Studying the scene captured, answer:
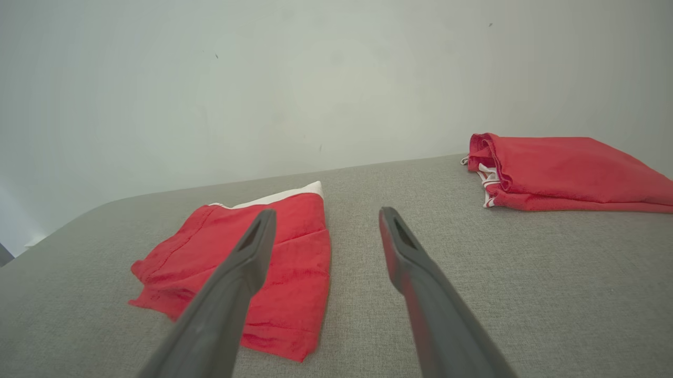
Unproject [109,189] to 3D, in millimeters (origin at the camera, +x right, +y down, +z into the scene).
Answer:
(-711, -59, 782)

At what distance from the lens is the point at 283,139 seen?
643mm

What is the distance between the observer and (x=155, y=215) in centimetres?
43.6

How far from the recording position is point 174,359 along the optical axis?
53mm

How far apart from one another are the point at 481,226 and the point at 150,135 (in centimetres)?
79.8

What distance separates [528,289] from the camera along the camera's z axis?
204 millimetres

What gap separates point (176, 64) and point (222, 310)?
0.720m

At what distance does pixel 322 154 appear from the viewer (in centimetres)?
65.0

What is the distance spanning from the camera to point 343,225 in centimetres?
31.2

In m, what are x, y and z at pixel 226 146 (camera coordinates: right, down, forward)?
(-0.287, -0.161, 0.669)

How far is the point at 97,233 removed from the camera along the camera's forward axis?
1.387 feet

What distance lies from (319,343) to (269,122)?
0.552 meters

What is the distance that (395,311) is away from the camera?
0.688 feet

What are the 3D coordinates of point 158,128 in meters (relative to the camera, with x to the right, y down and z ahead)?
(-0.469, -0.210, 0.667)

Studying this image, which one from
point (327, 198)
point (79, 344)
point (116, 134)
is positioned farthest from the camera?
point (116, 134)

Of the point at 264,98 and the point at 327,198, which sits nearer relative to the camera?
the point at 327,198

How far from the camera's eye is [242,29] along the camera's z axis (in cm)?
53.7

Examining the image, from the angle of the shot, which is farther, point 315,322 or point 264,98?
point 264,98

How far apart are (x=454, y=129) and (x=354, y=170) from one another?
0.288 meters

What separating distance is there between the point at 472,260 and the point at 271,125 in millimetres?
548

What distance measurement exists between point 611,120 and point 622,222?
0.476m

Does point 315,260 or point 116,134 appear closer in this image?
point 315,260

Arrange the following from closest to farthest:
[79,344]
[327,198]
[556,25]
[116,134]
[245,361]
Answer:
[245,361], [79,344], [327,198], [556,25], [116,134]
